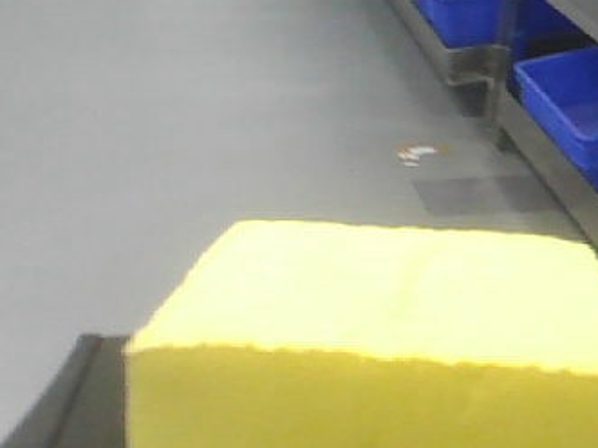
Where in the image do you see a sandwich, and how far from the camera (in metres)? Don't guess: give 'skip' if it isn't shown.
skip
